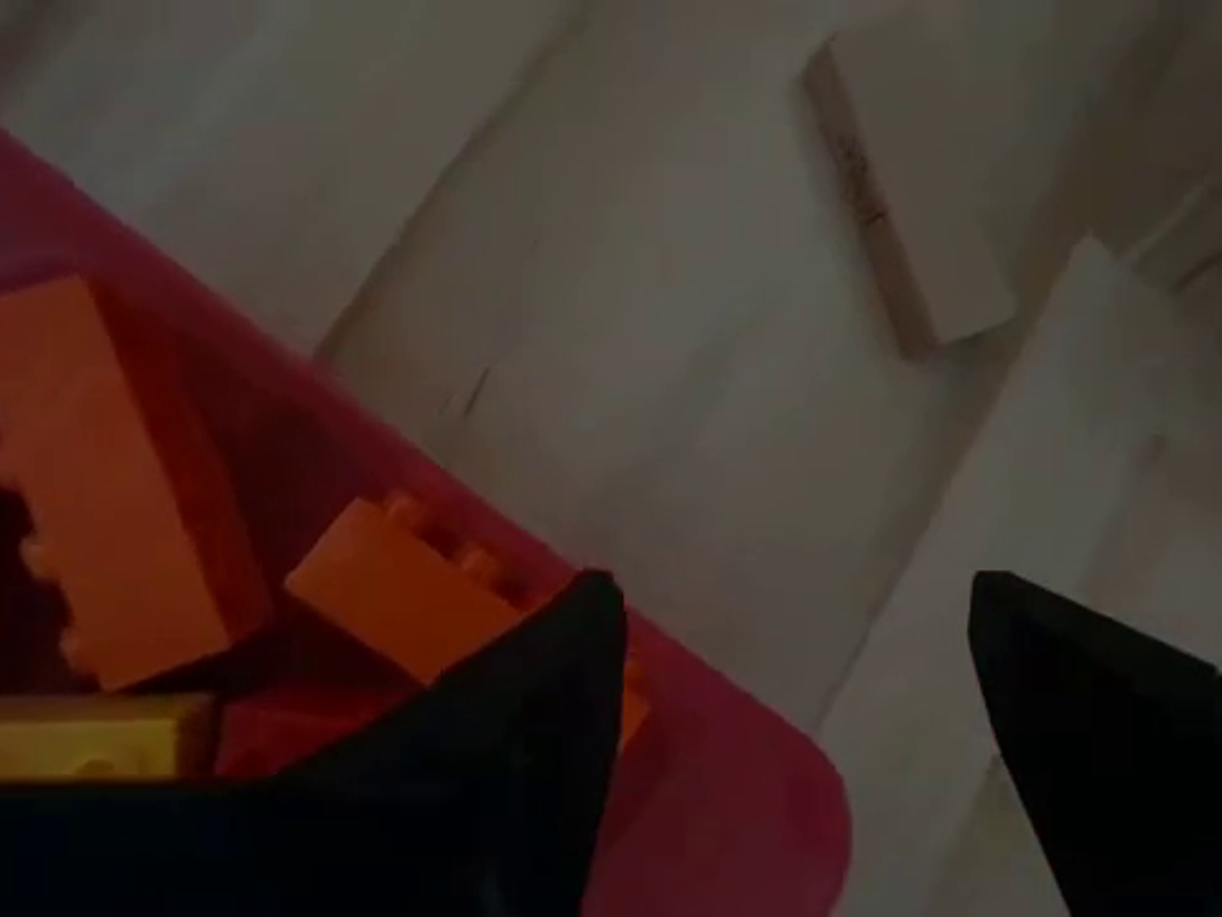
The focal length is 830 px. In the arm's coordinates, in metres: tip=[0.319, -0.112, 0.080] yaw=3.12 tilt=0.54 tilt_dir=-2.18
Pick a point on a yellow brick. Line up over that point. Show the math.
Yellow brick: at (52, 747)
Where the gripper would land: (662, 581)
Offset right in the picture ≈ -0.099 m
Offset up in the picture ≈ -0.020 m
Picture right, in the arm's axes = (cos(yaw), sin(yaw)) = (cos(3.12), sin(3.12)) = (-1.000, 0.022)
Picture up, in the arm's axes = (-sin(yaw), cos(yaw)) = (-0.022, -1.000)
Move = offset right × picture right + offset up × picture up = -0.099 × (-1.000, 0.022) + (-0.020) × (-0.022, -1.000) = (0.099, 0.018) m
Target = tip + move = (0.319, -0.112) + (0.099, 0.018) = (0.418, -0.094) m
Length of the move = √(0.099² + 0.018²) = 0.101 m
Lined up before the move (within 0.02 m)? 0.101 ≥ 0.02, so no
